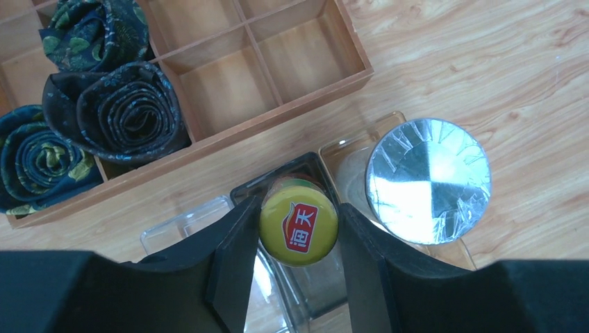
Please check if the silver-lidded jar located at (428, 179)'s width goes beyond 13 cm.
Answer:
no
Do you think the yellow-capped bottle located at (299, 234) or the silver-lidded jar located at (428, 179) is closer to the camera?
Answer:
yellow-capped bottle
